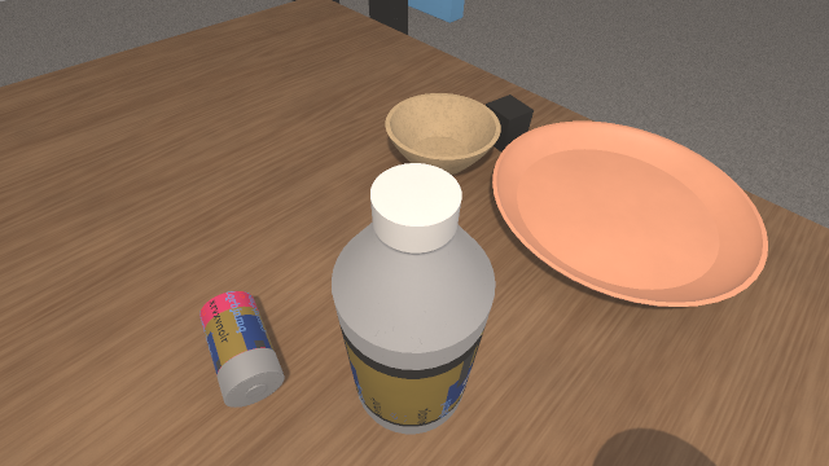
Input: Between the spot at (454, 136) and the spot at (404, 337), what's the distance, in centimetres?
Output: 29
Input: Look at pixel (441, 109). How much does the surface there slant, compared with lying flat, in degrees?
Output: 60
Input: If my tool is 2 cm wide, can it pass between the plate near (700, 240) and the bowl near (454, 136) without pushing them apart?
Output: no
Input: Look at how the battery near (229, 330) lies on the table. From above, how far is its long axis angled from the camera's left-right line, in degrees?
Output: 59
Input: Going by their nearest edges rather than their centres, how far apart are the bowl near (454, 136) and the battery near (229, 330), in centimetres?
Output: 17
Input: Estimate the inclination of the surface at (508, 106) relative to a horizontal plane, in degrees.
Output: 0
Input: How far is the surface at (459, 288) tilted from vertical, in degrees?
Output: 34
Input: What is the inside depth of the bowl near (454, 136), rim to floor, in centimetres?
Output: 3
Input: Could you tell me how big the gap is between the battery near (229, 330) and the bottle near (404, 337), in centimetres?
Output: 4
